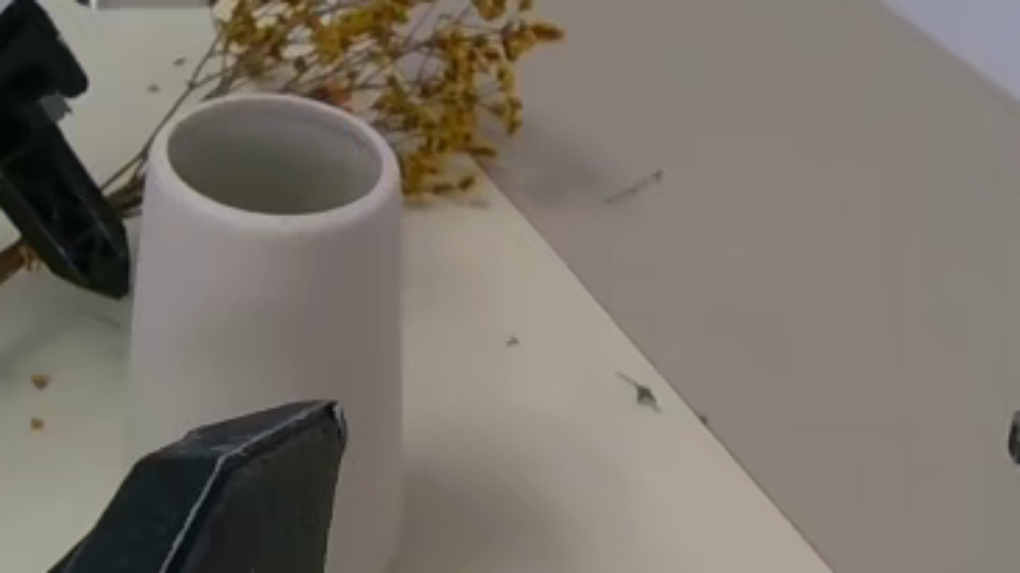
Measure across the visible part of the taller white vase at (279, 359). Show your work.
Actual size ≈ 6.6 cm
Edge pixels: (132, 359), (401, 359)
Apparent size = 401 - 132 = 269 px
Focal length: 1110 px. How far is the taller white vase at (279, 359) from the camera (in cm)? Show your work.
Distance = focal length · actual size / apparent size = 1110 · 6.6 / 269 = 27.2 cm
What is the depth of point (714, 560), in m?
0.394
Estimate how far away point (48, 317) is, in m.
0.395
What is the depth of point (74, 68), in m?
0.342
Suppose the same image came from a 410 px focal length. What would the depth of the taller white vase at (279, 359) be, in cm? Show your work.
Distance = focal length · actual size / apparent size = 410 · 6.6 / 269 = 10.1 cm
